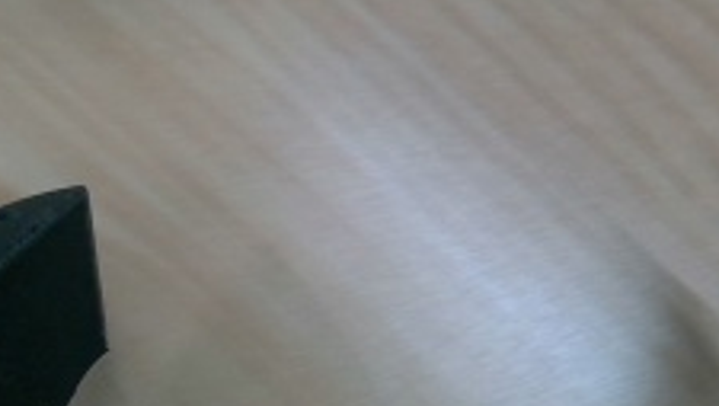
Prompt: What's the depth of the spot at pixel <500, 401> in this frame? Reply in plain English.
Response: Close to 10.7cm.

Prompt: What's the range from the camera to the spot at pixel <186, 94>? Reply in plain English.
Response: Roughly 12.9cm.

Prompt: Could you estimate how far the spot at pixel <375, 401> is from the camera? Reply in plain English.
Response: Looks like 10.8cm.

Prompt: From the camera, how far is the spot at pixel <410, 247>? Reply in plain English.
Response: 11.7cm or so.

